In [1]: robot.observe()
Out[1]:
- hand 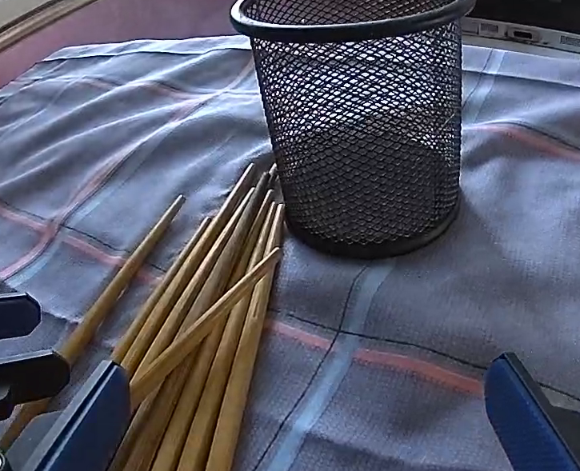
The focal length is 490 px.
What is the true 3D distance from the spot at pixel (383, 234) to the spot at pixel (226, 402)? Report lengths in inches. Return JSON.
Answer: {"estimate_in": 3.5}
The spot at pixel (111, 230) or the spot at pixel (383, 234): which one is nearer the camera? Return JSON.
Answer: {"estimate": "spot at pixel (383, 234)"}
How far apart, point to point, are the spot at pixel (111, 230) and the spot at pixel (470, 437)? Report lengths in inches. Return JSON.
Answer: {"estimate_in": 7.5}
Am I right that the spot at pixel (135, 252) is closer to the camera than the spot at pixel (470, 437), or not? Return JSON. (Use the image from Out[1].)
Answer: {"estimate": false}
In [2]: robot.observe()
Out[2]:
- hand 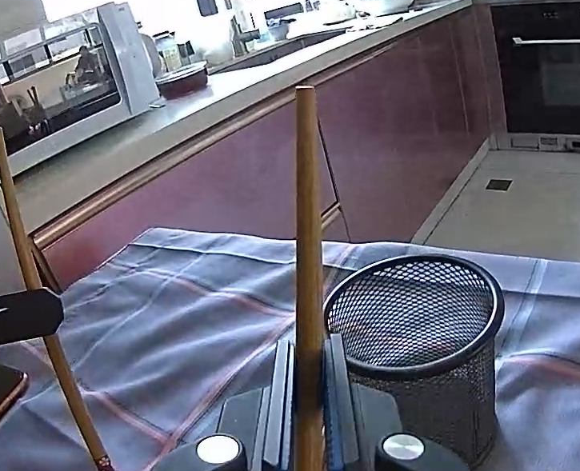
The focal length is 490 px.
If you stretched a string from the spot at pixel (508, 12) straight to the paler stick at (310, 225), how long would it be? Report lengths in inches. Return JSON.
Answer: {"estimate_in": 90.9}
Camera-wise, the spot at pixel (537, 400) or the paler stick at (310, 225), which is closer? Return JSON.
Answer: {"estimate": "paler stick at (310, 225)"}
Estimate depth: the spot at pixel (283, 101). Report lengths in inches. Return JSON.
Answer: {"estimate_in": 41.8}
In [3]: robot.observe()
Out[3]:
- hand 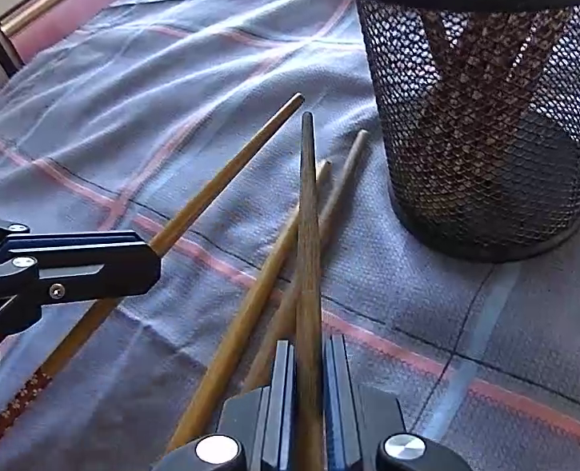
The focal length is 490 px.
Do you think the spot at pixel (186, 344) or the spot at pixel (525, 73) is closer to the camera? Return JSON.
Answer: {"estimate": "spot at pixel (525, 73)"}
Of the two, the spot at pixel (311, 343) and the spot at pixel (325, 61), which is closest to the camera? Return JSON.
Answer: {"estimate": "spot at pixel (311, 343)"}
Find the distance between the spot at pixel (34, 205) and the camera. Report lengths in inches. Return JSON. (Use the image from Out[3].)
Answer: {"estimate_in": 10.1}
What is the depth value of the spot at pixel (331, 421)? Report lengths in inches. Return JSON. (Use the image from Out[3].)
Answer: {"estimate_in": 3.5}
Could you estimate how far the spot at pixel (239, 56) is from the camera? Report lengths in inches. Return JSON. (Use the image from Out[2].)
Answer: {"estimate_in": 61.7}
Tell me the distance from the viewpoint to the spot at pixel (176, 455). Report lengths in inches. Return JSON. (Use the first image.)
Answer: {"estimate_in": 5.6}
